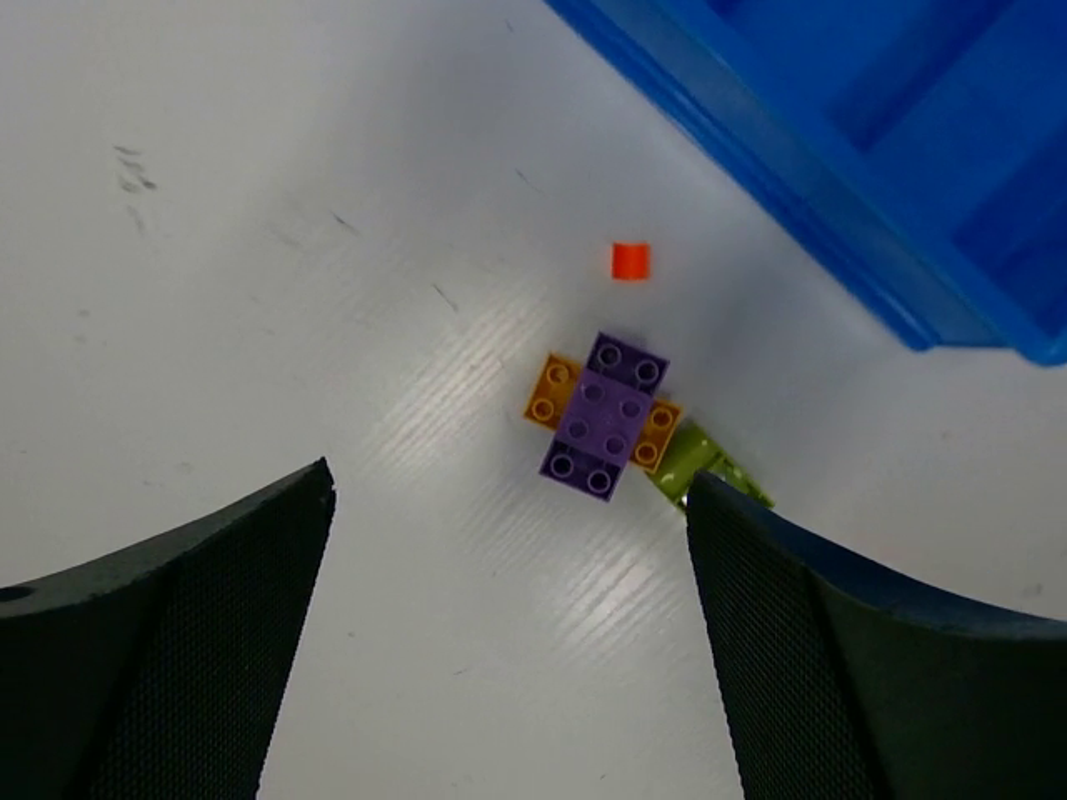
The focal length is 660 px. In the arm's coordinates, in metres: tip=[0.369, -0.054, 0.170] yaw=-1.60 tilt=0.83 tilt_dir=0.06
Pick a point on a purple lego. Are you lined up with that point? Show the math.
Purple lego: at (617, 359)
Going straight down, the gripper lands at: (550, 427)
Gap right in the picture ≈ 0.028 m
Gap up in the picture ≈ 0.030 m
Picture right, in the arm's axes = (cos(yaw), sin(yaw)) = (cos(-1.60), sin(-1.60)) = (-0.029, -1.000)
Picture up, in the arm's axes = (-sin(yaw), cos(yaw)) = (1.000, -0.029)
Move = gap right × picture right + gap up × picture up = 0.028 × (-0.029, -1.000) + 0.030 × (1.000, -0.029) = (0.029, -0.029) m
Target = tip + move = (0.369, -0.054) + (0.029, -0.029) = (0.398, -0.083) m
Length of the move = √(0.029² + (-0.029)²) = 0.041 m
Lined up (within 0.02 m)? 0.041 ≥ 0.02, so no
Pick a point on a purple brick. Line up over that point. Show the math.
Purple brick: at (606, 415)
Going straight down, the gripper lands at: (550, 427)
Gap right in the picture ≈ 0.024 m
Gap up in the picture ≈ 0.007 m
Picture right, in the arm's axes = (cos(yaw), sin(yaw)) = (cos(-1.60), sin(-1.60)) = (-0.029, -1.000)
Picture up, in the arm's axes = (-sin(yaw), cos(yaw)) = (1.000, -0.029)
Move = gap right × picture right + gap up × picture up = 0.024 × (-0.029, -1.000) + 0.007 × (1.000, -0.029) = (0.006, -0.024) m
Target = tip + move = (0.369, -0.054) + (0.006, -0.024) = (0.375, -0.078) m
Length of the move = √(0.006² + (-0.024)²) = 0.025 m
Lined up to begin with (within 0.02 m)? 0.025 ≥ 0.02, so no
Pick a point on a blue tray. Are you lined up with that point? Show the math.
Blue tray: at (894, 125)
Going straight down, the gripper lands at: (550, 427)
Gap right in the picture ≈ 0.145 m
Gap up in the picture ≈ 0.131 m
Picture right, in the arm's axes = (cos(yaw), sin(yaw)) = (cos(-1.60), sin(-1.60)) = (-0.029, -1.000)
Picture up, in the arm's axes = (-sin(yaw), cos(yaw)) = (1.000, -0.029)
Move = gap right × picture right + gap up × picture up = 0.145 × (-0.029, -1.000) + 0.131 × (1.000, -0.029) = (0.127, -0.149) m
Target = tip + move = (0.369, -0.054) + (0.127, -0.149) = (0.496, -0.203) m
Length of the move = √(0.127² + (-0.149)²) = 0.196 m
Lined up (within 0.02 m)? 0.196 ≥ 0.02, so no
